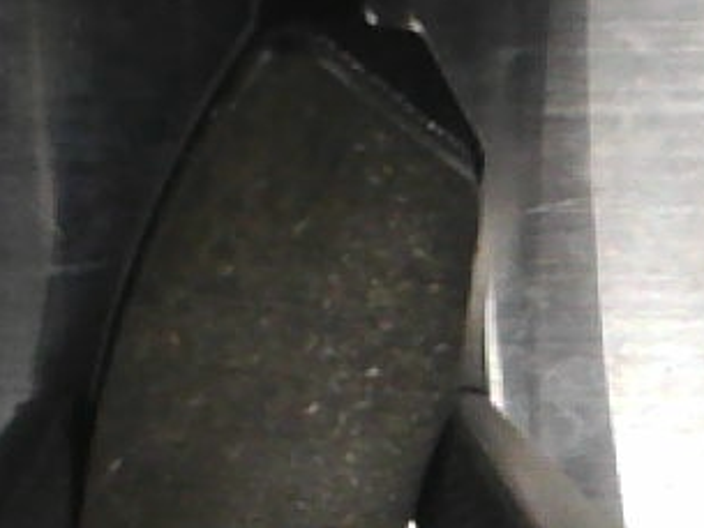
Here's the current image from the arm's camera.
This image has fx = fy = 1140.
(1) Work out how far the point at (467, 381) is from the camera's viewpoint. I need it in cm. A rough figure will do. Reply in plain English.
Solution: Looks like 13 cm.
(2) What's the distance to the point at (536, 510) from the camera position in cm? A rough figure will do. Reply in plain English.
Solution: The depth is 9 cm.
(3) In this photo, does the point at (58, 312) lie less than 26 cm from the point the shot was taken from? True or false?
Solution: True.
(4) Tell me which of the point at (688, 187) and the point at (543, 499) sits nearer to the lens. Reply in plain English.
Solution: The point at (543, 499), it seems.
